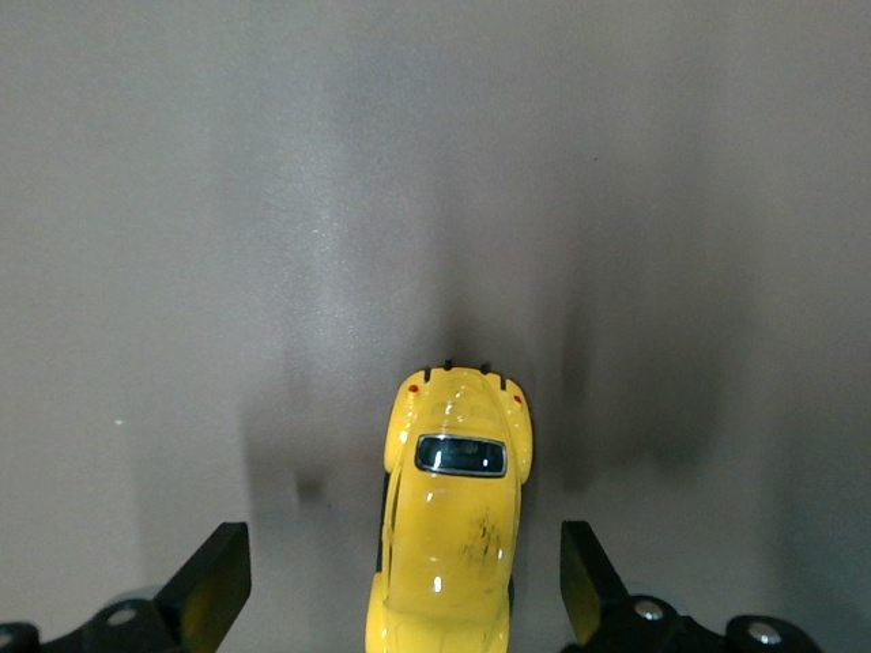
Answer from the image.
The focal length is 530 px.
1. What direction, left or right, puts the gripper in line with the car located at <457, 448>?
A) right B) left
A) right
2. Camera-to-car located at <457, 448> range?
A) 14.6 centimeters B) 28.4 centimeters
A) 14.6 centimeters
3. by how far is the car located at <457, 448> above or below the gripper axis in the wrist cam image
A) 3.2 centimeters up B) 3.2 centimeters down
A) 3.2 centimeters up
